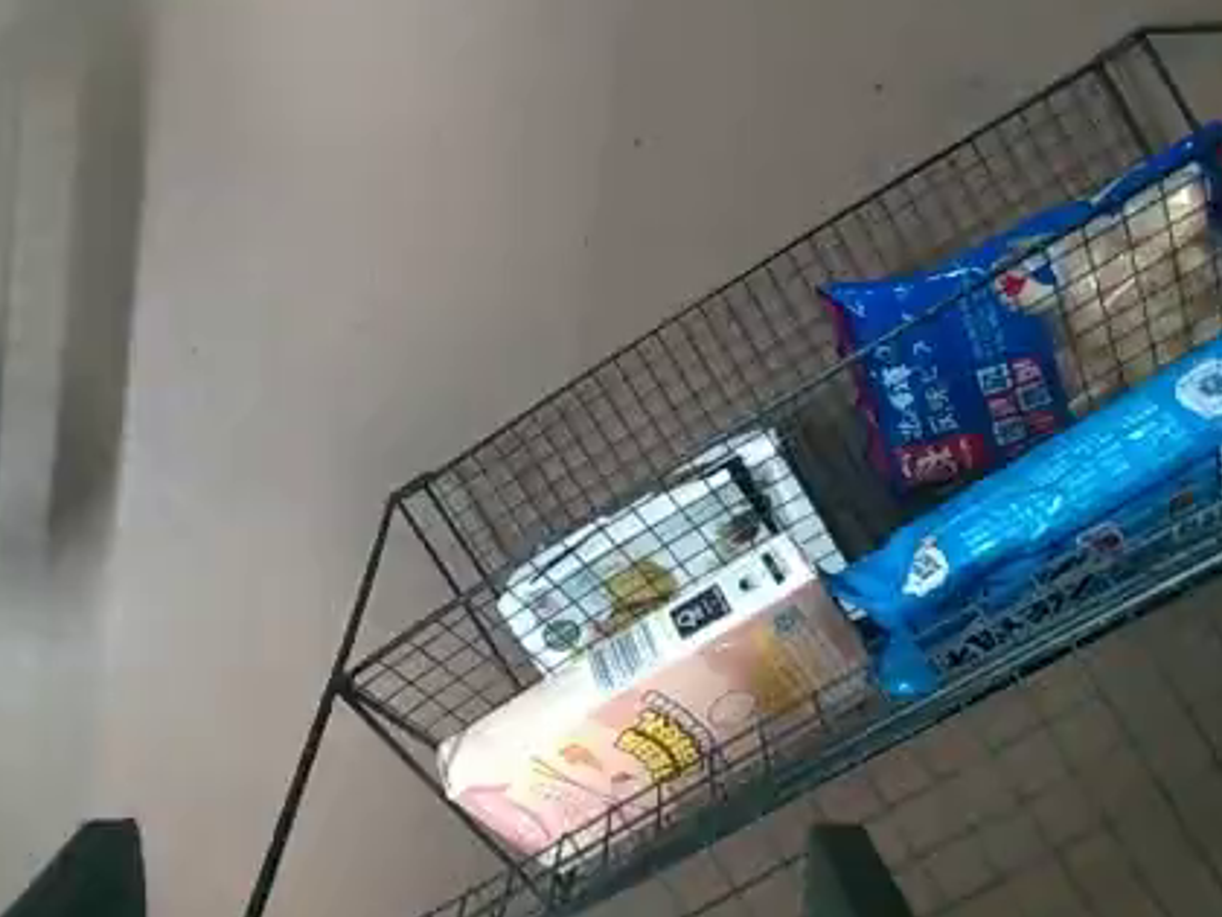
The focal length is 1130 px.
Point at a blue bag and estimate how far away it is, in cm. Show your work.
Location: (1118, 470)
Edge pixels: (1129, 390), (1202, 499)
Apparent size = √((1202 − 1129)² + (499 − 390)²) = 131 px
True size ≈ 4.2 cm
Depth = focal length × true size / apparent size = 1130 × 4.2 / 131 = 36.2 cm
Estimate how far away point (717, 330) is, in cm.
58.1
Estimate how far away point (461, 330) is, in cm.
60.1
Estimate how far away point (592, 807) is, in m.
0.426
